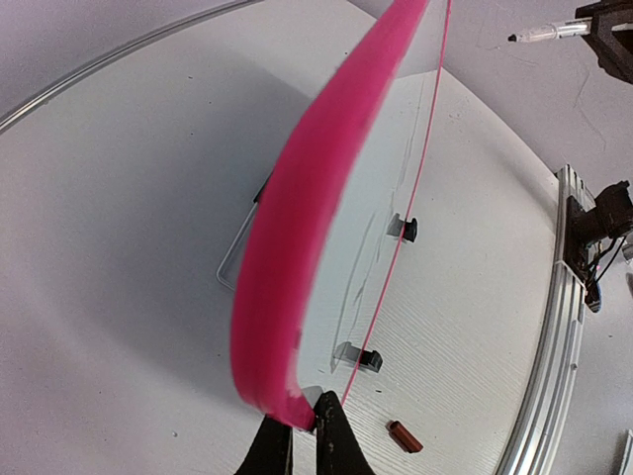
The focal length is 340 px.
Q1. Please report the distance between the lens and the spot at (166, 154). Answer in cm.
A1. 33.0 cm

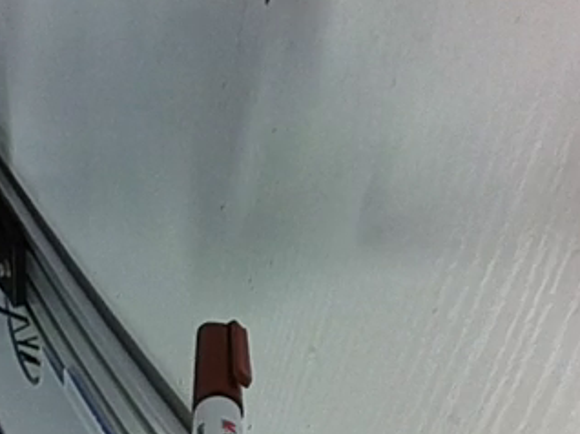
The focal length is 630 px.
Q2. Please report the distance between the lens and the spot at (478, 272). Answer in cm.
A2. 16.6 cm

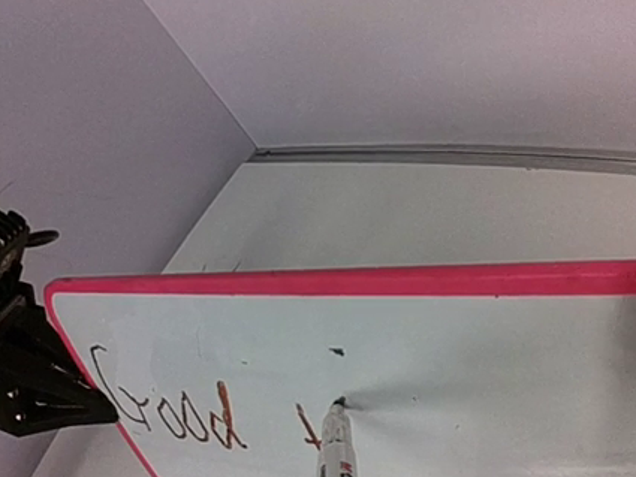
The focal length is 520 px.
Q3. Please report the distance between the lens and the spot at (581, 349). Answer in cm.
A3. 10.2 cm

